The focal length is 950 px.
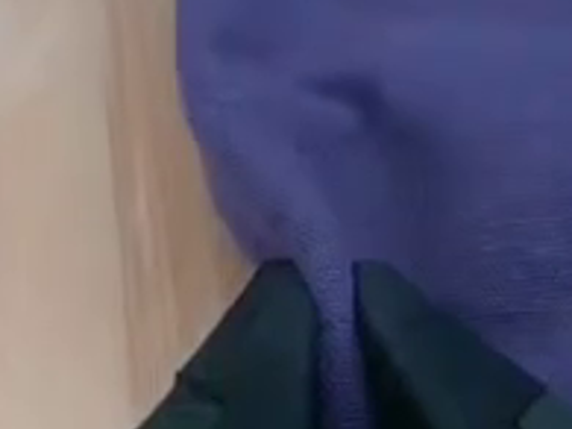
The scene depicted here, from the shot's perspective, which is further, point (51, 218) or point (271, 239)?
point (51, 218)

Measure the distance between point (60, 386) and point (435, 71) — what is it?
69mm

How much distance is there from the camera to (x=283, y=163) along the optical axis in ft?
0.422

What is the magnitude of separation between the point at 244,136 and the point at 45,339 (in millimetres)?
43

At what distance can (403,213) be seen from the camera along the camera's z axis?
0.124 m

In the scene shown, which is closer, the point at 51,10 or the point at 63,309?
the point at 63,309

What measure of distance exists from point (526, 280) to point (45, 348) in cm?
7.1

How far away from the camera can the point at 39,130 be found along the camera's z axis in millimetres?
167

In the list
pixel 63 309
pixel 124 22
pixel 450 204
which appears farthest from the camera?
pixel 124 22

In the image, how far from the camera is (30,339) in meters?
0.144

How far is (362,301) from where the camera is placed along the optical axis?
9.5cm

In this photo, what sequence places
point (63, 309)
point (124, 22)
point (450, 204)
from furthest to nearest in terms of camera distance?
point (124, 22) > point (63, 309) > point (450, 204)

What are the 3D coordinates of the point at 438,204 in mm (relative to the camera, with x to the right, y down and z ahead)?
(19, -2, 122)

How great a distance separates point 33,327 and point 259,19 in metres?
0.058

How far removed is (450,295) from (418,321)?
0.089 feet

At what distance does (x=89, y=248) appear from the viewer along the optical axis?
14.9 centimetres

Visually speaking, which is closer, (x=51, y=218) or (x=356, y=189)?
(x=356, y=189)

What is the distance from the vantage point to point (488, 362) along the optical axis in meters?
0.081

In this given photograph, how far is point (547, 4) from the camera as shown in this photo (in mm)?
135

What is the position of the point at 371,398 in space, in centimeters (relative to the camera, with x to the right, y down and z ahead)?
(0.8, 1.7, 9.1)

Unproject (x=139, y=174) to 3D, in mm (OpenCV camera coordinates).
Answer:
(-24, -7, 153)

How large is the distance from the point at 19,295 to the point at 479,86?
77 mm

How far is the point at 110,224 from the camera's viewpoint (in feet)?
0.491
